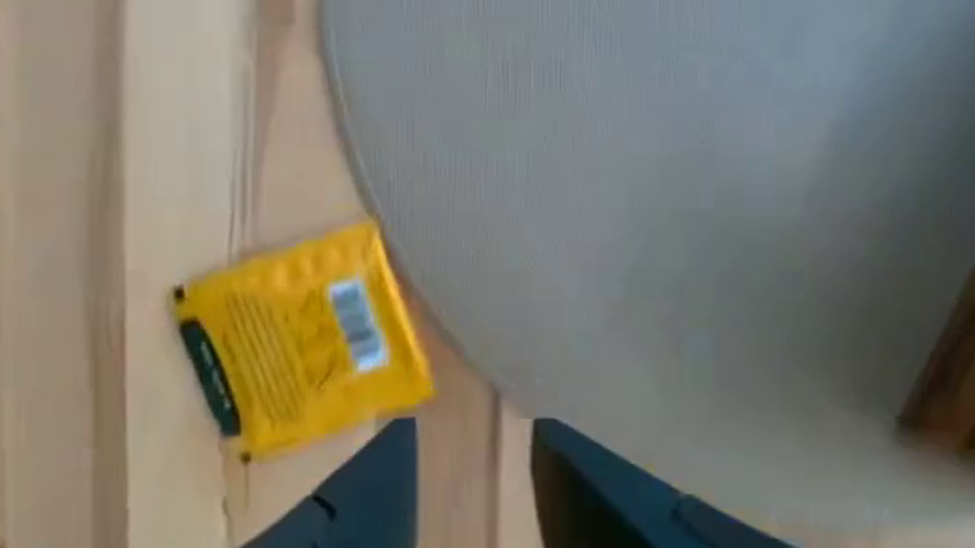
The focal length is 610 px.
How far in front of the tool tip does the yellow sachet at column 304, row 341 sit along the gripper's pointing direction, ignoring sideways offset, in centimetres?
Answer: 9.5
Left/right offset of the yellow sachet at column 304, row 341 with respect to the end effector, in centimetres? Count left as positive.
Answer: 5.1
